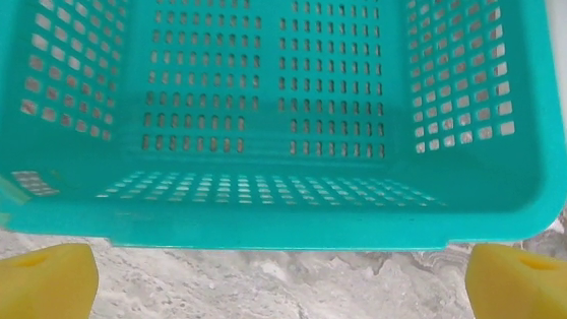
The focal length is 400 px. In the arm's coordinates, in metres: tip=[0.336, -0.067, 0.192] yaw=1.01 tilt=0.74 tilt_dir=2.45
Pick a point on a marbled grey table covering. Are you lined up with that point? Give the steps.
Marbled grey table covering: at (167, 304)
Where the gripper would land if it went straight down: (261, 252)
Error right in the picture ≈ -0.052 m
Error up in the picture ≈ -0.036 m
Picture right, in the arm's axes = (cos(yaw), sin(yaw)) = (cos(1.01), sin(1.01)) = (0.532, 0.847)
Picture up, in the arm's axes = (-sin(yaw), cos(yaw)) = (-0.847, 0.532)
Move = error right · picture right + error up · picture up = -0.052 · (0.532, 0.847) + (-0.036) · (-0.847, 0.532) = (0.003, -0.063) m
Target = tip + move = (0.336, -0.067) + (0.003, -0.063) = (0.339, -0.130) m
Length of the move = √(0.003² + (-0.063)²) = 0.063 m
Lined up (within 0.02 m)? 0.063 ≥ 0.02, so no
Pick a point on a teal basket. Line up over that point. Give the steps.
Teal basket: at (289, 60)
Where the gripper would land if it went straight down: (261, 252)
Error right in the picture ≈ 0.025 m
Error up in the picture ≈ 0.126 m
Picture right, in the arm's axes = (cos(yaw), sin(yaw)) = (cos(1.01), sin(1.01)) = (0.532, 0.847)
Picture up, in the arm's axes = (-sin(yaw), cos(yaw)) = (-0.847, 0.532)
Move = error right · picture right + error up · picture up = 0.025 · (0.532, 0.847) + 0.126 · (-0.847, 0.532) = (-0.093, 0.088) m
Target = tip + move = (0.336, -0.067) + (-0.093, 0.088) = (0.243, 0.021) m
Length of the move = √((-0.093)² + 0.088²) = 0.128 m
Lined up before moving (within 0.02 m)? 0.128 ≥ 0.02, so no
